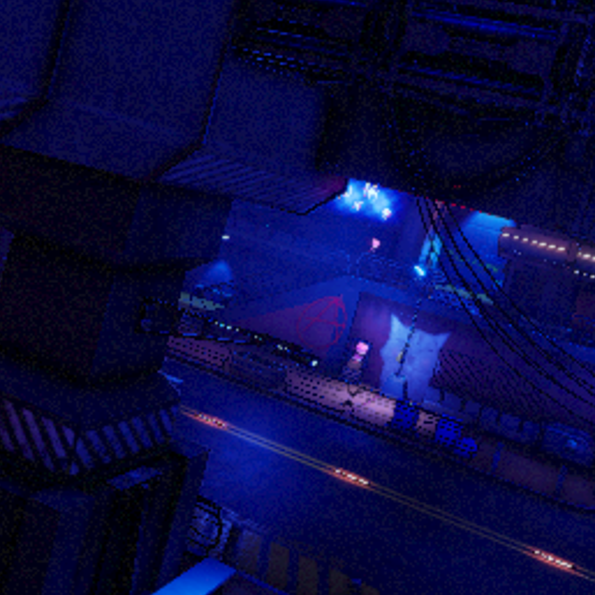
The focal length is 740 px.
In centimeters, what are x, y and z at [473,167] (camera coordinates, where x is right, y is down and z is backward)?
(310, -229, -1262)

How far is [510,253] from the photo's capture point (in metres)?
38.8

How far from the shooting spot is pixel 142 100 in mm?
9871

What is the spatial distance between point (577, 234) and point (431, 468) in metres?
15.5

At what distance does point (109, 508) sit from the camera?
1212 cm

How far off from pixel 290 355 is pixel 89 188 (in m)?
3.91

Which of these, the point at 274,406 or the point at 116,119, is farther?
the point at 274,406

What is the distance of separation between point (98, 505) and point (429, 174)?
7358 mm

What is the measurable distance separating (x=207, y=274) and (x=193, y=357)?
1432 cm

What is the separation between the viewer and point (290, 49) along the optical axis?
10.0 meters

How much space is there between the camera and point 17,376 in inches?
479

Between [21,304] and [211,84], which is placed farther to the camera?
[21,304]

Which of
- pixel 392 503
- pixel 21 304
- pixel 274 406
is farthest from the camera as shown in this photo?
pixel 274 406

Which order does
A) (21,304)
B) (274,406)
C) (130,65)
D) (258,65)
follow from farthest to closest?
(274,406) → (21,304) → (258,65) → (130,65)

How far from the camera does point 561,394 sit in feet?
102

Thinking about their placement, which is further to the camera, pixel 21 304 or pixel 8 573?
pixel 21 304

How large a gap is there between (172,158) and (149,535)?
6.96 meters

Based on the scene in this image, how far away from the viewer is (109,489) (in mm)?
12108

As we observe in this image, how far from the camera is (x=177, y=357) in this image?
31.2 m

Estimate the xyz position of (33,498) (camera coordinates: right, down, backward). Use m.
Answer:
(-3.65, 2.79, -10.91)

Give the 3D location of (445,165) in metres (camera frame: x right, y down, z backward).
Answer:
(2.65, -2.36, -12.82)

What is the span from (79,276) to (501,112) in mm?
6889

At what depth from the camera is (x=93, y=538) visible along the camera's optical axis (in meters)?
12.0
